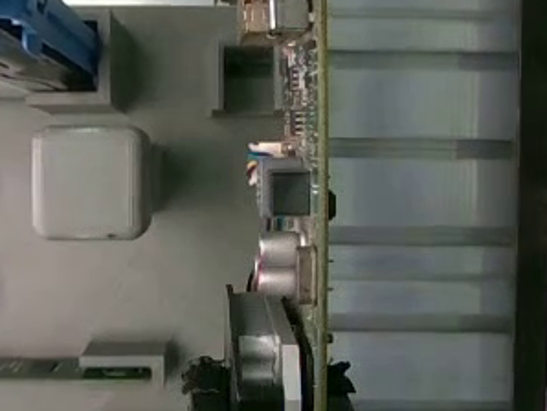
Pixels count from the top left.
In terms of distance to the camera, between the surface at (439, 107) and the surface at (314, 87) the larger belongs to the surface at (439, 107).
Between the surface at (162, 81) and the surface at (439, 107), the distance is 12.4cm.
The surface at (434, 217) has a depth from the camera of 33.1cm.
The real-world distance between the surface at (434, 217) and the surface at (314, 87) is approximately 20.6cm.
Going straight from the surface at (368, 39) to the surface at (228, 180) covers 8.9cm.
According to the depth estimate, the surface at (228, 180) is 31.9cm from the camera.
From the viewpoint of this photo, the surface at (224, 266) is 32.2cm away.
